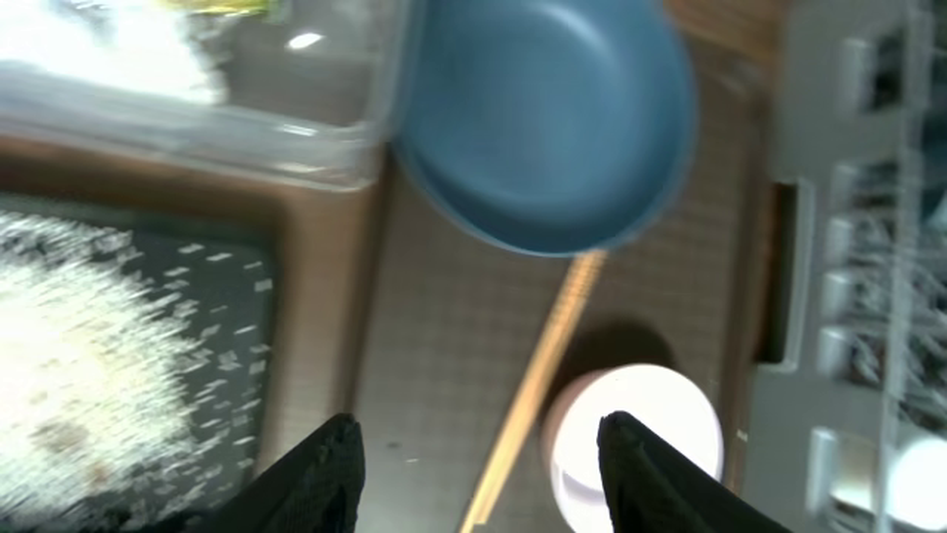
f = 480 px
Prompt: Is the light blue bowl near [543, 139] left or right of the gripper, and by how much?
1. right: 0.05 m
2. left: 0.05 m
Response: 1

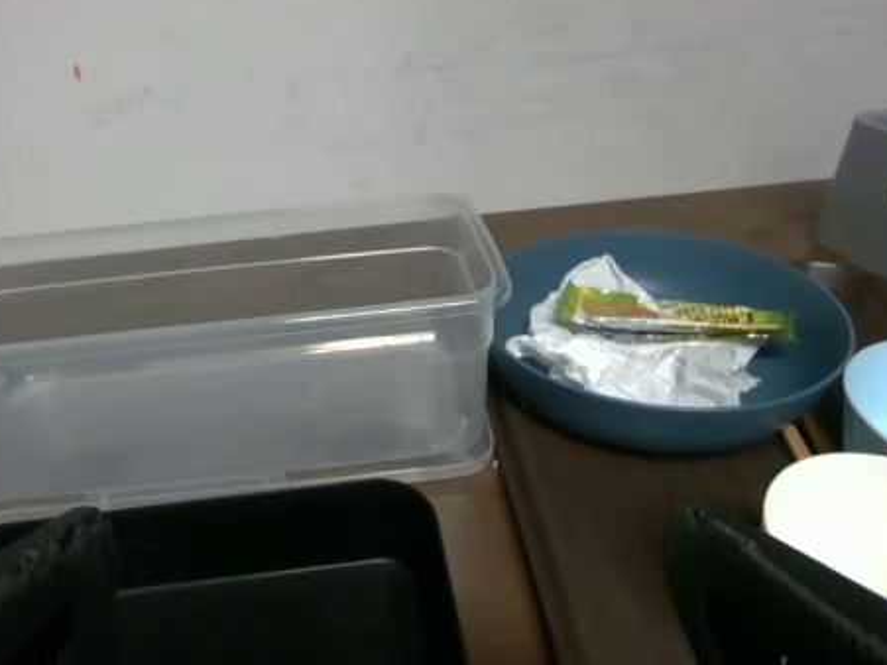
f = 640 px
Prompt: Is the bowl near [687, 268] left or right of the gripper, and by how much?
1. right: 0.21 m
2. left: 0.21 m
Response: 1

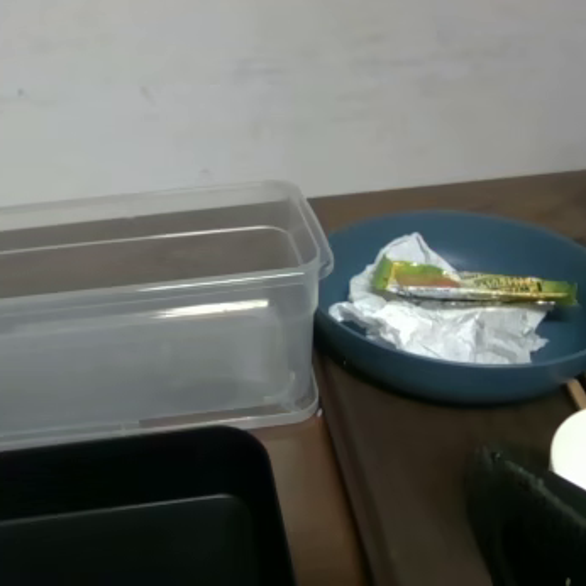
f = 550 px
Prompt: Is the bowl near [488, 244] left or right of the gripper, and by how much?
1. left: 0.21 m
2. right: 0.21 m
Response: 2

